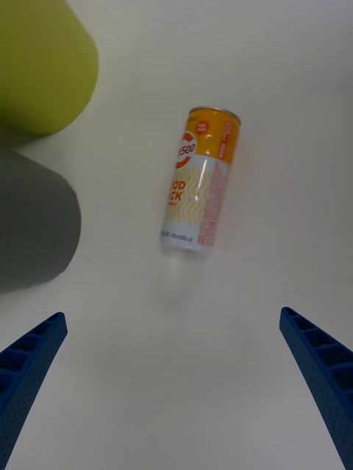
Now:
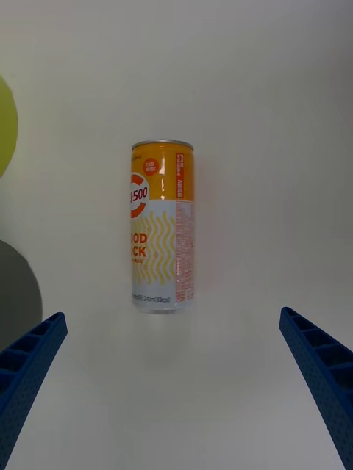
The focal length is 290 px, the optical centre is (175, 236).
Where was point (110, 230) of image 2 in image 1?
[153, 182]
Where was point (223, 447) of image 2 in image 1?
[205, 387]
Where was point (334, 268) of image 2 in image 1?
[340, 250]
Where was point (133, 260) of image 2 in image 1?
[169, 203]
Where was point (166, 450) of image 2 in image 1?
[155, 380]
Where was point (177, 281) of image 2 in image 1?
[201, 227]
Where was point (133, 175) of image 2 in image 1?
[185, 134]
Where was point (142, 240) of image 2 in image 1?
[180, 187]
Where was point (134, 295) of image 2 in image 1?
[162, 232]
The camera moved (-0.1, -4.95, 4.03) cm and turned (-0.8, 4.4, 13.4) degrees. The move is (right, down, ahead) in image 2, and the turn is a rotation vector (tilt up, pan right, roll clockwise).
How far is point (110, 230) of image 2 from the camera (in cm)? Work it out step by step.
Match in image 1: (153, 182)
Lens distortion: small
Corrected for the turn = (153, 182) rotated by (0.8, -4.4, -13.4) degrees = (118, 187)
Disparity in y = 187 − 230 = -43 px
Pixels from centre = 187 − 236 = -49 px
Depth = (focal length × move down − pixels from centre × move ahead) ÷ disparity = (290 × (-4.95) − (-49) × 4.03) ÷ (-43) = (-1435.5 − (-197.47)) ÷ (-43) = -1238.03 ÷ (-43) = 28.8 cm
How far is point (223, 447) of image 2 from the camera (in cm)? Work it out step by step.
Match in image 1: (205, 387)
Lens distortion: small
Corrected for the turn = (205, 387) rotated by (0.8, -4.4, -13.4) degrees = (216, 372)
Disparity in y = 372 − 447 = -75 px
Pixels from centre = 372 − 236 = 136 px
Depth = (focal length × move down − pixels from centre × move ahead) ÷ disparity = (290 × (-4.95) − 136 × 4.03) ÷ (-75) = (-1435.5 − 548.08) ÷ (-75) = -1983.58 ÷ (-75) = 26.4 cm
